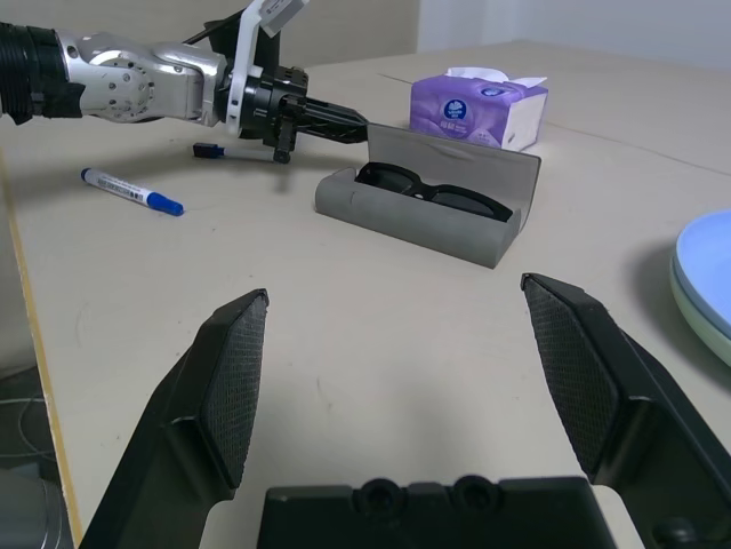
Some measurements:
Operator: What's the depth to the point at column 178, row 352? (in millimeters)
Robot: 245
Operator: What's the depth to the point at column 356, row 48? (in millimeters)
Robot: 1287
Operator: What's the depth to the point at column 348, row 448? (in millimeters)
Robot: 198
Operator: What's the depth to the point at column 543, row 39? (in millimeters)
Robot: 1187
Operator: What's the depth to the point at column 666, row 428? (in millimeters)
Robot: 74
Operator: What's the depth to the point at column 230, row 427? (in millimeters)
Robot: 92
